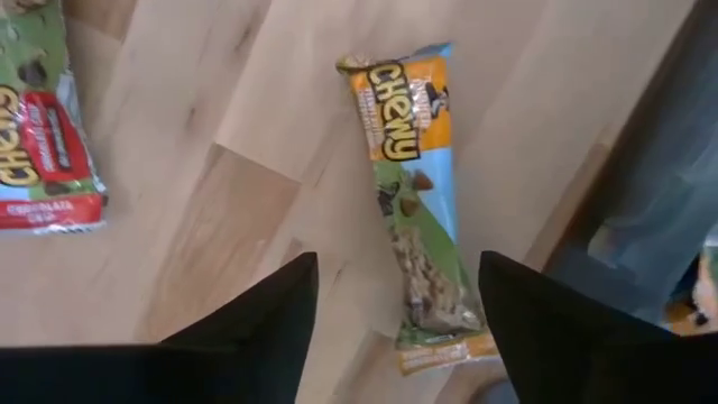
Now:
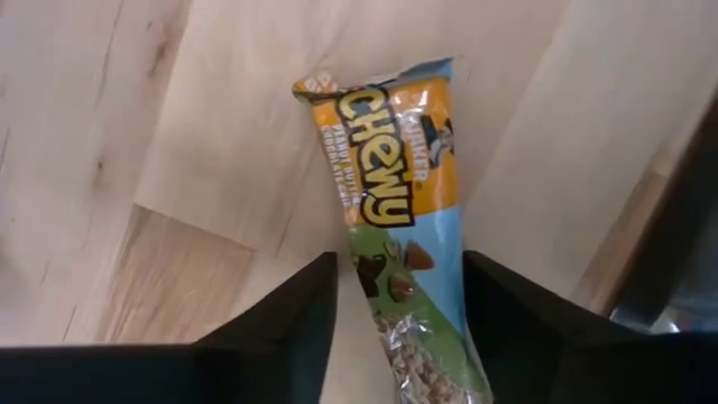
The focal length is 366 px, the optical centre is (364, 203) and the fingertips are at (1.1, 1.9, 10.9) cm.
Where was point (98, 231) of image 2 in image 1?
[184, 162]
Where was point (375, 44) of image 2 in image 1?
[398, 34]
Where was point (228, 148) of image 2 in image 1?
[285, 107]
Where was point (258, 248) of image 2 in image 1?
[302, 181]
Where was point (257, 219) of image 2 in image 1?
[303, 159]
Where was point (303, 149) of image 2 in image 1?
[341, 109]
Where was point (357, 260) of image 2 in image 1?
[378, 188]
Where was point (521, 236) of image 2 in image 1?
[500, 184]
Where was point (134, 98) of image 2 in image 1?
[223, 64]
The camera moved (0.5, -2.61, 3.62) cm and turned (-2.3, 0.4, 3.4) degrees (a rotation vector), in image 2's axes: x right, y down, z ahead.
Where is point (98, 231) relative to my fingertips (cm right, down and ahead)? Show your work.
In image 1: (184, 162)
Lens distortion: small
With the camera's turn undone = (184, 162) rotated by (2.3, -0.4, -3.4) degrees = (177, 158)
Shift in x = 177 − 98 = 79 px
Pixels from centre = 177 − 364 = -187 px
Depth = (focal length × move right − pixels from centre × move ahead) / shift = (366 × 0.5 − (-187) × 3.62) / 79 = (183 − (-676.94)) / 79 = 859.94 / 79 = 10.9 cm
Right of the camera = (x − centre x) × depth / focal length = (98 − 364) × 10.9 / 366 = -7.9 cm
Down from the camera = (y − centre y) × depth / focal length = (231 − 203) × 10.9 / 366 = 0.8 cm
Offset = (right, down, depth) − fingertips = (-7.9, 0.8, 10.9) − (1.1, 1.9, 10.9) = (-9.0, -1.1, 0.0) cm
Would closing now pinch that exact spot? no
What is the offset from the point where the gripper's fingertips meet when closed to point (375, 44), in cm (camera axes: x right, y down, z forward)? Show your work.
In image 1: (398, 34)
Lens distortion: small
With the camera's turn undone = (398, 34) rotated by (2.3, -0.4, -3.4) degrees = (385, 14)
Shift in y = 14 − 44 = -30 px
Pixels from centre = 14 − 203 = -189 px
Depth = (focal length × move down − pixels from centre × move ahead) / shift = (366 × (-2.61) − (-189) × 3.62) / (-30) = (-955.26 − (-684.18)) / (-30) = -271.08 / (-30) = 9.0 cm
Right of the camera = (x − centre x) × depth / focal length = (375 − 364) × 9.0 / 366 = 0.3 cm
Down from the camera = (y − centre y) × depth / focal length = (44 − 203) × 9.0 / 366 = -3.9 cm
Offset = (right, down, depth) − fingertips = (0.3, -3.9, 9.0) − (1.1, 1.9, 10.9) = (-0.8, -5.8, -1.9) cm
Would closing now pinch that exact spot? no
